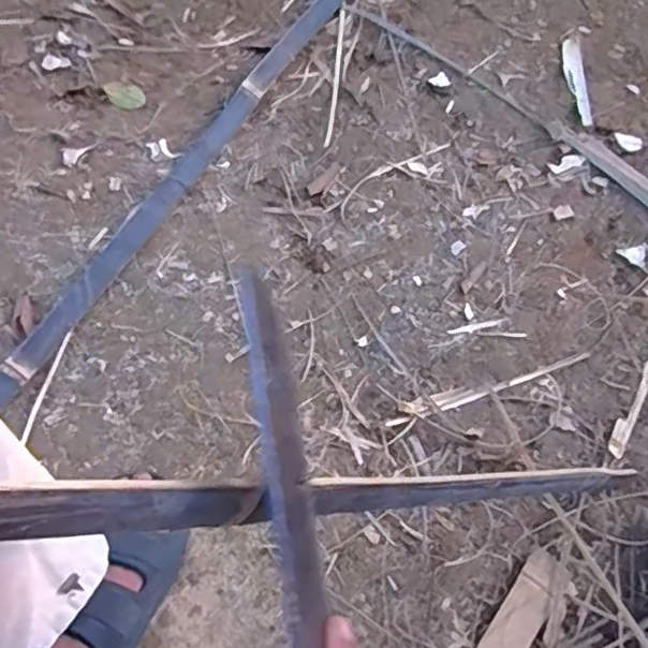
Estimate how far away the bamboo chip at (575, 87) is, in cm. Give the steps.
Opposite edges: (567, 37), (583, 126)
Real size ≈ 12.9 cm
Size in the image = sqrt((583 - 567)^2 + (126 - 37)^2) = 90 px
Focal length ≈ 650 px
Depth = focal length * real size / size in the image = 650 * 12.9 / 90 = 93.2 cm
